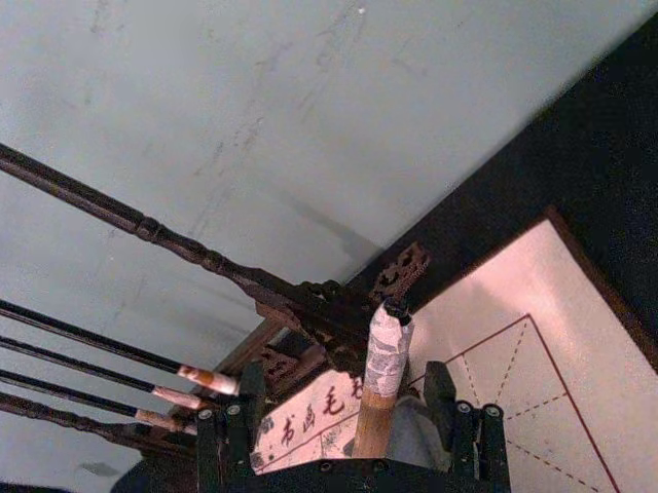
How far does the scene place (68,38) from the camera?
267 mm

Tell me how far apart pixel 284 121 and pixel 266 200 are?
7.8 centimetres

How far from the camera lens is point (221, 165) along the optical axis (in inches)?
13.28

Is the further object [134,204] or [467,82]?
[134,204]

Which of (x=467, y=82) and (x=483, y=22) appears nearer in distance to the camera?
(x=483, y=22)

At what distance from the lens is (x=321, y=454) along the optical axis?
1.096 ft

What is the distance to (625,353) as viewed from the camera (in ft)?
0.622

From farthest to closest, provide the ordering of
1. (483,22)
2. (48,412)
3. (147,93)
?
(48,412)
(147,93)
(483,22)

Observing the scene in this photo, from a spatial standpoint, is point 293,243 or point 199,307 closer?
point 293,243

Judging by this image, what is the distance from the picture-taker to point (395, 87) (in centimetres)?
29.9

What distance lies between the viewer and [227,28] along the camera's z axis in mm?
267

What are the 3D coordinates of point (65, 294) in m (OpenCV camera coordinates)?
(-0.285, 0.052, 0.438)

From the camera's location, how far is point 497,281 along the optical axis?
268 millimetres

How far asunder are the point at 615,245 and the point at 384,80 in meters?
0.184

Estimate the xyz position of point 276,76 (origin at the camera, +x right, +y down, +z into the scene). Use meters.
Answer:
(-0.036, -0.123, 0.290)

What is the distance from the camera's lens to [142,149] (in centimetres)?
32.4

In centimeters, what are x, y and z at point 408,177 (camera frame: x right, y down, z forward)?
(7.1, -6.1, 35.2)

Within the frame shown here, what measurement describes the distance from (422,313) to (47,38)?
1.067 ft

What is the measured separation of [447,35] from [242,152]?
17.5 cm

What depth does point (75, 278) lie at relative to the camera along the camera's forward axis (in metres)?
0.422

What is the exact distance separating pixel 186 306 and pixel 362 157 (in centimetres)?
26.6

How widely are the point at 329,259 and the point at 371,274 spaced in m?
0.046

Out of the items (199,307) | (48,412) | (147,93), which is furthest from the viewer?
(199,307)
